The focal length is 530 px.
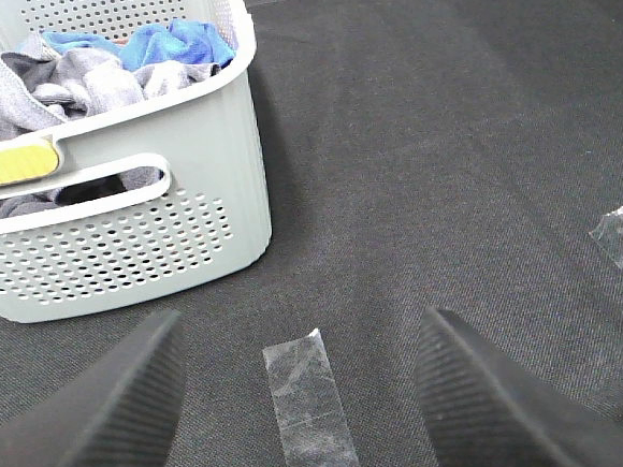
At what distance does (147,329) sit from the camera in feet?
0.344

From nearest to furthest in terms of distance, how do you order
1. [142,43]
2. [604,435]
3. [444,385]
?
1. [604,435]
2. [444,385]
3. [142,43]

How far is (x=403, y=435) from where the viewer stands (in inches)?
13.82

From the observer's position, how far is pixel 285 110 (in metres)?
0.557

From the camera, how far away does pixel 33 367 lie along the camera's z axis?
398mm

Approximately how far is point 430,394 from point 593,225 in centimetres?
38.5

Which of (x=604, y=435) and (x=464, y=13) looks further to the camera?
(x=464, y=13)

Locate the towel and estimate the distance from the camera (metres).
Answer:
[74,82], 0.423 metres

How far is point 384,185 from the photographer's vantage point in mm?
481

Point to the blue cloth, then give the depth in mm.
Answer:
(176, 42), 489 mm

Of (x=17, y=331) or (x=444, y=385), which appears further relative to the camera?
(x=17, y=331)

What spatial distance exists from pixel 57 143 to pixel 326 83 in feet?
1.188

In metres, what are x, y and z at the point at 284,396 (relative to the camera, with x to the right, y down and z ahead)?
(-0.019, 0.112, 0.371)

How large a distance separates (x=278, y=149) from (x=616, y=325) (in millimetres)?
318

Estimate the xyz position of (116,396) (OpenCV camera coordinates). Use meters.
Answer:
(-0.030, 0.025, 0.082)

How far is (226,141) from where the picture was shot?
322 mm

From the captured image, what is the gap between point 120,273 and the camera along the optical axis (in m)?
0.381

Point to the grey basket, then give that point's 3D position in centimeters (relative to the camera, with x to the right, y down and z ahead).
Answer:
[172,190], at (-8.8, -2.7, 33.2)

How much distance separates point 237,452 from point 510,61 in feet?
1.570

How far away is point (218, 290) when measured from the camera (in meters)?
0.426
